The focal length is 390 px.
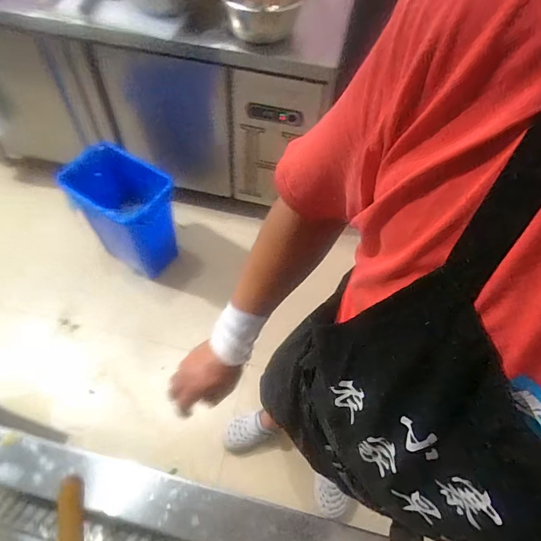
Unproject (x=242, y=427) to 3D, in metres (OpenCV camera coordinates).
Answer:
(-0.097, 0.535, 1.277)

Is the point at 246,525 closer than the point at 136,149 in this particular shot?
Yes

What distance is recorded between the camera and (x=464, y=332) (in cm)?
23.3

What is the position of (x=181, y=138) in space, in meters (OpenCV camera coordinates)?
(-0.358, -0.516, 1.592)

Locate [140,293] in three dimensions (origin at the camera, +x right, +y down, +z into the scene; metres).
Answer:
(-0.527, 0.098, 1.542)

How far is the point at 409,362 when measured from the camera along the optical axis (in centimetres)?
27.3

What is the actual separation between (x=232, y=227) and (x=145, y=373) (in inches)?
30.80

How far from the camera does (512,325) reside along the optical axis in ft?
0.696

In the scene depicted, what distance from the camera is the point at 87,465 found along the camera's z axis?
60.1 cm

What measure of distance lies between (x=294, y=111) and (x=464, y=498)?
1.293m

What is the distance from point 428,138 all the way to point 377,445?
0.824 feet

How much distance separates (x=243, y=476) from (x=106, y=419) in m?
0.530

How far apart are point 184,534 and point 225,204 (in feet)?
4.682

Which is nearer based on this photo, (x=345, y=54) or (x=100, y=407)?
(x=345, y=54)

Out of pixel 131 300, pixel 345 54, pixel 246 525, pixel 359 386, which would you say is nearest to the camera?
pixel 359 386

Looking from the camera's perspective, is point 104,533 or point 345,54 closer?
point 104,533

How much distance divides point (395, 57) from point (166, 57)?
122.2 cm

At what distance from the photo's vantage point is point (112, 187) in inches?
55.46

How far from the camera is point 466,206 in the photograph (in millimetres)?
212

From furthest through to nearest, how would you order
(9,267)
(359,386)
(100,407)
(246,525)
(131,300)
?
(9,267), (131,300), (100,407), (246,525), (359,386)

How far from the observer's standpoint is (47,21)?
1217 millimetres

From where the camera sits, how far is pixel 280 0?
50.51 inches

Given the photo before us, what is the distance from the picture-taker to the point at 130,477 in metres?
0.594
